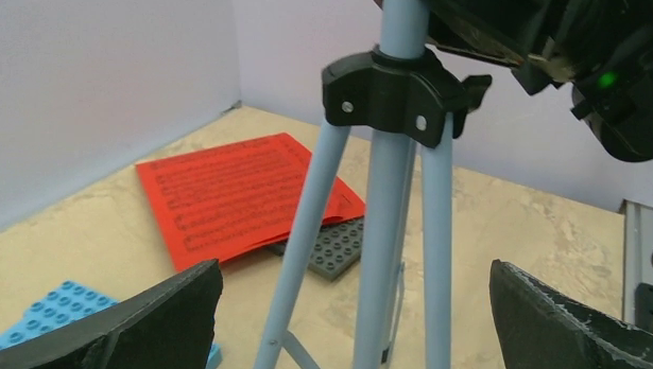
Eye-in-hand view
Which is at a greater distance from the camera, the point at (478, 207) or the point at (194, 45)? The point at (194, 45).
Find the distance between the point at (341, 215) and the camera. 57.6 cm.
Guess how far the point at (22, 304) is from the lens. 49.6 cm.
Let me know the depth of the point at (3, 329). 47.0 cm.
